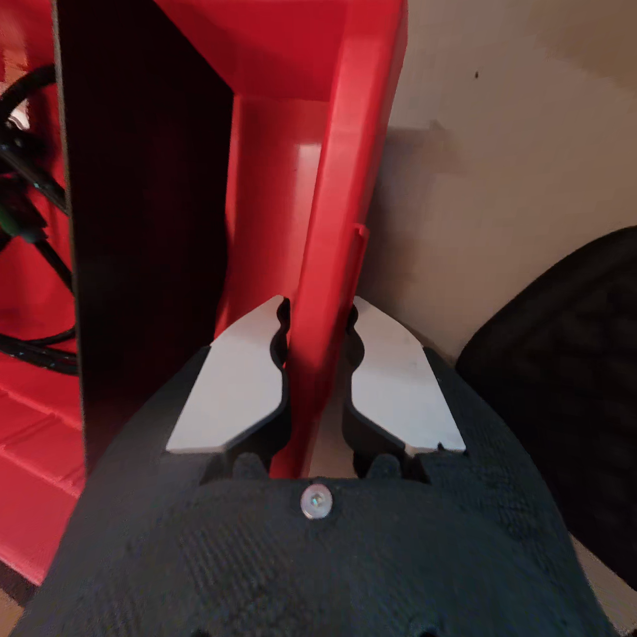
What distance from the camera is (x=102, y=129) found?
7.9 cm

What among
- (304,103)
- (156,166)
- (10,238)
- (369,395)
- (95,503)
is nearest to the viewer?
(95,503)

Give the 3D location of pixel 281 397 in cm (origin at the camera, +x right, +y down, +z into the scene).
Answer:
(-1.0, 2.2, 7.5)

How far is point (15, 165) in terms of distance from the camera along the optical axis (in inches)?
4.20

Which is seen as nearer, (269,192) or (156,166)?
(156,166)

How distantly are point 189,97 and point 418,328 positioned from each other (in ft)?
0.467

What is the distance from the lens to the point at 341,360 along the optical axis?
15.6 centimetres

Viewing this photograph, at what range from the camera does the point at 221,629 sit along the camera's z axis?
0.037 meters

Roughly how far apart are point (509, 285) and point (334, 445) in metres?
0.132

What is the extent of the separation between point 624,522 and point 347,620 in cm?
15.4

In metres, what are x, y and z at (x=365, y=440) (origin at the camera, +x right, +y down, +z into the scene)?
(0.013, 0.033, 0.071)

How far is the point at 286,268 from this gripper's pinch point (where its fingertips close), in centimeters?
2.5

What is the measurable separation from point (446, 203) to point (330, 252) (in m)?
0.073

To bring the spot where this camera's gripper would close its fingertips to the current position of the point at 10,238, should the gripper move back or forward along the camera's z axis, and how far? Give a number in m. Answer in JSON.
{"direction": "forward", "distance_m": 0.028}

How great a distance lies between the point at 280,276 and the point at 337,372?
0.212 ft

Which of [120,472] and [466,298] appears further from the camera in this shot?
[466,298]

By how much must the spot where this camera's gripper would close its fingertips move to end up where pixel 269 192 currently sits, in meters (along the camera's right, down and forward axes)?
(-0.024, -0.055, -0.007)

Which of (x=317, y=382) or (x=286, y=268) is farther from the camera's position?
(x=286, y=268)

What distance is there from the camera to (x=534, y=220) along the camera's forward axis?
116 mm

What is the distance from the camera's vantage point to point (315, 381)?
103 mm

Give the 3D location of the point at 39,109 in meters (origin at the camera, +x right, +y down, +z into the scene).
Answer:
(-0.165, -0.124, 0.159)

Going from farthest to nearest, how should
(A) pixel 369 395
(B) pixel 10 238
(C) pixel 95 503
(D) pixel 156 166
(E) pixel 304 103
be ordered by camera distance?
(B) pixel 10 238 → (E) pixel 304 103 → (D) pixel 156 166 → (A) pixel 369 395 → (C) pixel 95 503

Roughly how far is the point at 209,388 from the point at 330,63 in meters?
0.119

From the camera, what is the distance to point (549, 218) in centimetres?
11.5

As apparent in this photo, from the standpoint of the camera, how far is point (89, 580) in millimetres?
41

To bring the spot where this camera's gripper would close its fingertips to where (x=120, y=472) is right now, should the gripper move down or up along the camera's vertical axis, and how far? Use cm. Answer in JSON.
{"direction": "down", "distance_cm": 4.2}

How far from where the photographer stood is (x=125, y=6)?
0.253 ft
